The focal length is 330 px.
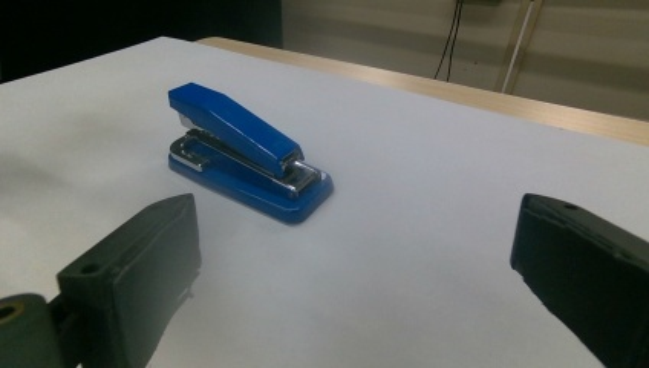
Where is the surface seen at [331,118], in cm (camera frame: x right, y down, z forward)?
(0.7, -6.2, 32.1)

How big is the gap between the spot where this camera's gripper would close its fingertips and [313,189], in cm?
11.1

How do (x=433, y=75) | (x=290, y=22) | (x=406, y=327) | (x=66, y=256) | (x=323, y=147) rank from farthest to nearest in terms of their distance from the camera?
(x=290, y=22) > (x=433, y=75) > (x=323, y=147) > (x=66, y=256) > (x=406, y=327)

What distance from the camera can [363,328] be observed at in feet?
0.518

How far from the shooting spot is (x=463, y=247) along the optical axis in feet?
0.637

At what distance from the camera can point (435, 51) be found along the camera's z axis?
1.356m

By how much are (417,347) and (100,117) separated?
361 millimetres

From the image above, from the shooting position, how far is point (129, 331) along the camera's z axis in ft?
0.199

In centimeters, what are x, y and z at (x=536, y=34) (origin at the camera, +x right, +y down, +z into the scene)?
(75.5, -52.8, 117.1)

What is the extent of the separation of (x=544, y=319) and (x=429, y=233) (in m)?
0.070

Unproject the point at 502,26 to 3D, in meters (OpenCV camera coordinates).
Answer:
(0.653, -0.571, 1.206)

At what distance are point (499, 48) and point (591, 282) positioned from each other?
1424mm

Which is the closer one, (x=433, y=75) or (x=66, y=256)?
(x=66, y=256)

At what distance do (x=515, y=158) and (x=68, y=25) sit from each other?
91.2 cm

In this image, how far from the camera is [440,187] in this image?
0.237 meters

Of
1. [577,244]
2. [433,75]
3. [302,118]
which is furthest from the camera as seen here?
[433,75]

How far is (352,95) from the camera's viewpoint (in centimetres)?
36.1

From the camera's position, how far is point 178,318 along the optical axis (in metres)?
0.165

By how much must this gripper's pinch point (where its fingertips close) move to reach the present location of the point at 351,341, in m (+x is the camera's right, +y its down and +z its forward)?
(0.004, 0.067, 0.042)

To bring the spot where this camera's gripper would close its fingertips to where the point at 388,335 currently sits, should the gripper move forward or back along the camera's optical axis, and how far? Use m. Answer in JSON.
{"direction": "forward", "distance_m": 0.043}

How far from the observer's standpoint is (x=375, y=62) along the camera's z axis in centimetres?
150.4

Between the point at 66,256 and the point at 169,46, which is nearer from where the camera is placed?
the point at 66,256

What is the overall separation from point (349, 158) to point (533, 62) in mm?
1286

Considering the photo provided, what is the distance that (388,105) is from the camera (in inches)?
13.41

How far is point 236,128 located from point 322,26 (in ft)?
4.886

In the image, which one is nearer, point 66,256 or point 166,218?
point 166,218

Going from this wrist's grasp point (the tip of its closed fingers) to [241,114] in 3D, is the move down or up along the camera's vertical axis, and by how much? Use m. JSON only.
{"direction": "up", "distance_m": 0.054}
